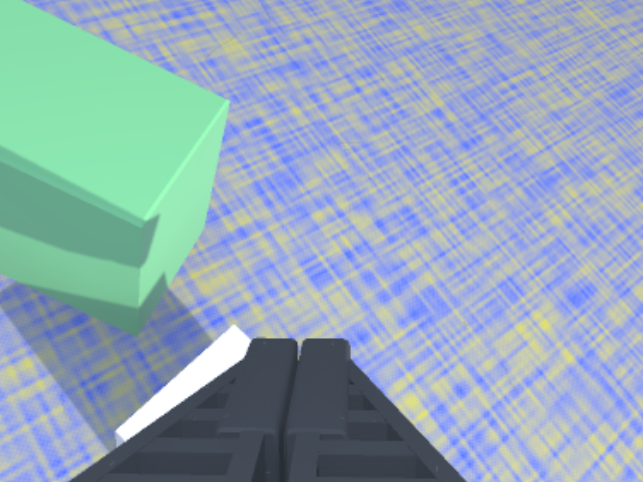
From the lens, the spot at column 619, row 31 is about 37.6 centimetres away.
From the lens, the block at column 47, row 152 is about 14.7 centimetres away.
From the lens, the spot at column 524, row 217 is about 27.6 centimetres away.
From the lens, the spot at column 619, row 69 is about 35.6 centimetres away.
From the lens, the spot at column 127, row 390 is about 19.5 centimetres away.
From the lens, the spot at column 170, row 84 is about 16.7 centimetres away.
